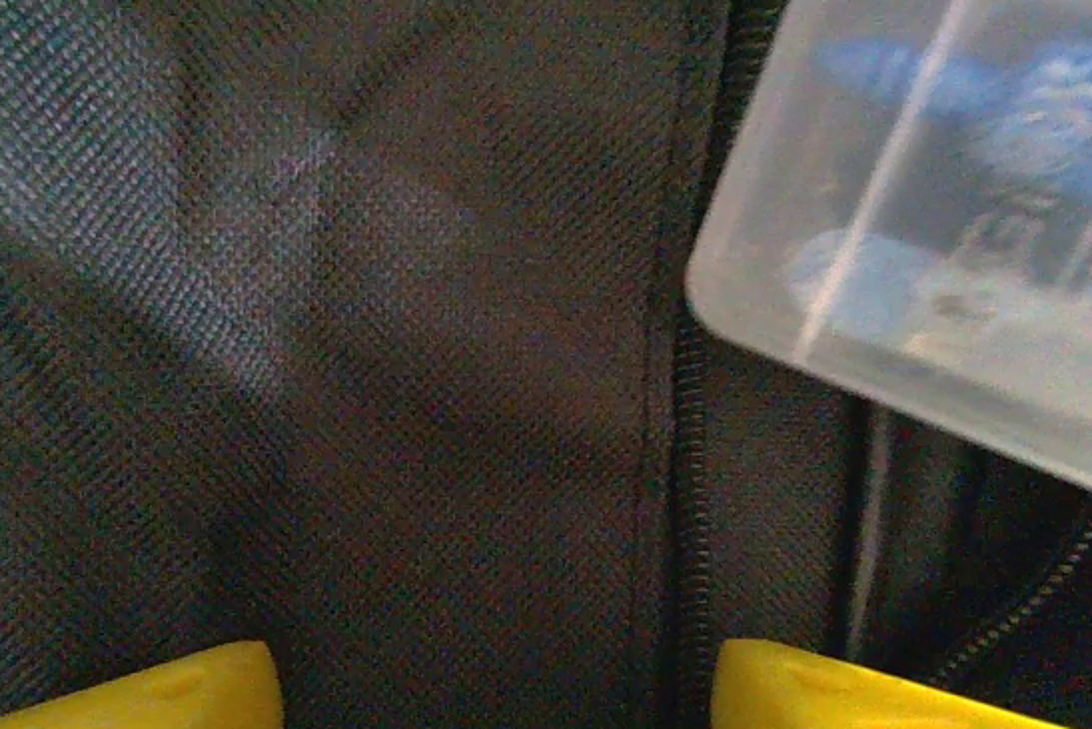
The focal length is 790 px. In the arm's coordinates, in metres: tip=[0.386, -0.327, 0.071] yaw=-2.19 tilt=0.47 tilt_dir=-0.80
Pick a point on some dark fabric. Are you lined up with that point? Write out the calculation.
Dark fabric: pixel (264, 256)
Going straight down, the gripper lands at: (490, 659)
Offset right in the image: about -0.025 m
Offset up in the image: about 0.049 m
Image right, in the arm's axes = (cos(yaw), sin(yaw)) = (cos(-2.19), sin(-2.19)) = (-0.580, -0.814)
Image up, in the arm's axes = (-sin(yaw), cos(yaw)) = (0.814, -0.580)
Move = offset right * image right + offset up * image up = -0.025 * (-0.580, -0.814) + 0.049 * (0.814, -0.580) = (0.054, -0.008) m
Goal = tip + move = (0.386, -0.327) + (0.054, -0.008) = (0.440, -0.335) m
Length of the move = sqrt(0.054^2 + (-0.008)^2) = 0.055 m
Lined up (within 0.02 m)? 0.055 >= 0.02, so no
